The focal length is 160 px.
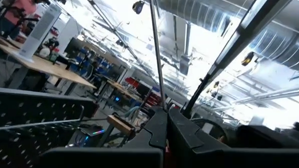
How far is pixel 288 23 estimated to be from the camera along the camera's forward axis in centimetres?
189.0

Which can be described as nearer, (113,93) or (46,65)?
(46,65)

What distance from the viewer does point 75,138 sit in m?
1.93

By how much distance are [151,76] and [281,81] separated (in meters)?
3.41

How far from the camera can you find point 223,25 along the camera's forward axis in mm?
2219

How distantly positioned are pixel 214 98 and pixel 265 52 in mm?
2895

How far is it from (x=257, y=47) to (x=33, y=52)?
3.22 m

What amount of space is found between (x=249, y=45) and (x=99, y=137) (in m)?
2.36

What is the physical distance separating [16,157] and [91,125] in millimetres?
2163

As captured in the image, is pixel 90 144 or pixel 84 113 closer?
pixel 84 113

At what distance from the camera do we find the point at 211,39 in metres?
3.16

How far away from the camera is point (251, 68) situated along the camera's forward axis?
127.62 inches

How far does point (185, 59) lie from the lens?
458.4 centimetres

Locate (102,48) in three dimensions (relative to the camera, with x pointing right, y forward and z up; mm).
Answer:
(-1478, 5161, 1093)

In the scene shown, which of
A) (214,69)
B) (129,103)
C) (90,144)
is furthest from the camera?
(129,103)

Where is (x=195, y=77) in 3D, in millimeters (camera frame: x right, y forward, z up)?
(1406, 4922, 174)

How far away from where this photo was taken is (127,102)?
4.86m

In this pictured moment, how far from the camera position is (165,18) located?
3.58 m

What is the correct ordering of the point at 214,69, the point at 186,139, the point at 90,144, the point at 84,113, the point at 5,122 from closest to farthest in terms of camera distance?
the point at 186,139 < the point at 5,122 < the point at 84,113 < the point at 90,144 < the point at 214,69

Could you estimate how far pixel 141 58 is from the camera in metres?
5.38

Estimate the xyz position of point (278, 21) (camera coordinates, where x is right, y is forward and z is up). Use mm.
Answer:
(1566, 1926, 756)

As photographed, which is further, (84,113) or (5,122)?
(84,113)

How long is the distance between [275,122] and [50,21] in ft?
16.32
